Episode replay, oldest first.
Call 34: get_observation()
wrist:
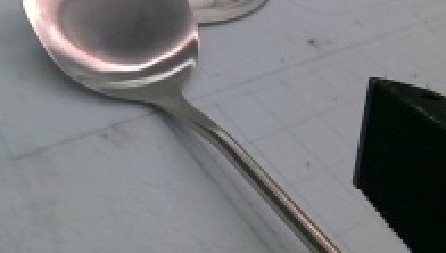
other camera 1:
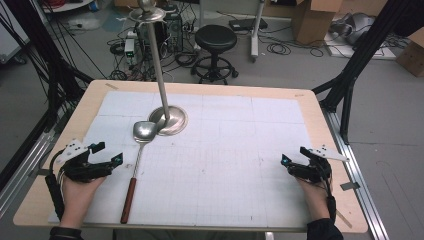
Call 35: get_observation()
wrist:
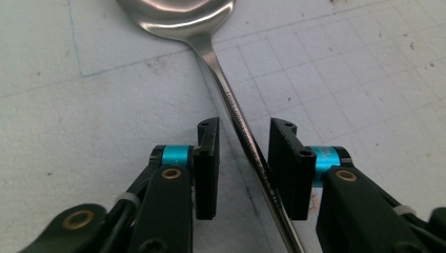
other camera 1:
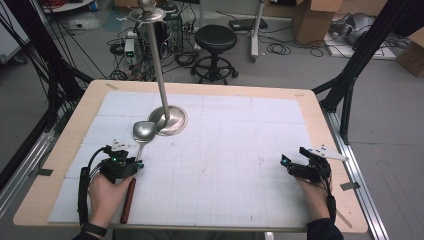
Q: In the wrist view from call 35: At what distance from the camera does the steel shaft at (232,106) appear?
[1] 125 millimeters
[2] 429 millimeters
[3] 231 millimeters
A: [1] 125 millimeters
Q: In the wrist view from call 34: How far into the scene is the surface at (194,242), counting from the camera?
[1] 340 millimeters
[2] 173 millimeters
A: [2] 173 millimeters
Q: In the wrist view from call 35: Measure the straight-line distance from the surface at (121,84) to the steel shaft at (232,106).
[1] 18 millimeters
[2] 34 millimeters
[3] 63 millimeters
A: [3] 63 millimeters
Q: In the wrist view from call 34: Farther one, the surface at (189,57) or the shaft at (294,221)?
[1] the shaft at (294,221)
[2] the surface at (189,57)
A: [2] the surface at (189,57)
